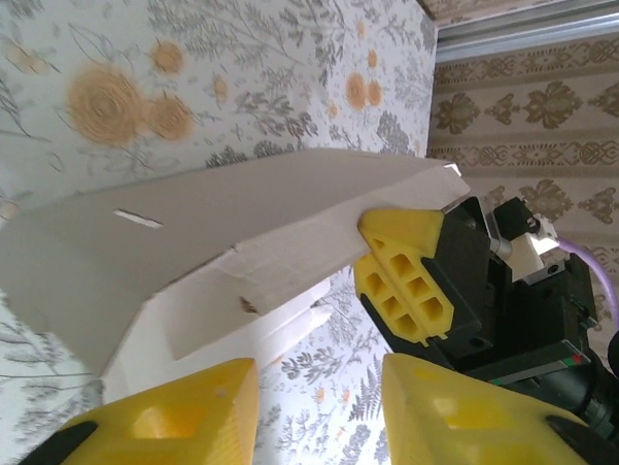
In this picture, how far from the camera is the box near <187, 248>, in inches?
I'd estimate 5.8 in.

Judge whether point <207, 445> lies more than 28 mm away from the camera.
yes

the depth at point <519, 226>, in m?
Around 0.241 m.

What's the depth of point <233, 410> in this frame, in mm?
Approximately 70 mm.

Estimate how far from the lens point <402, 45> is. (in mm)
Point <402, 45> sits about 525 mm away.

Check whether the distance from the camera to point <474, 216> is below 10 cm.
no

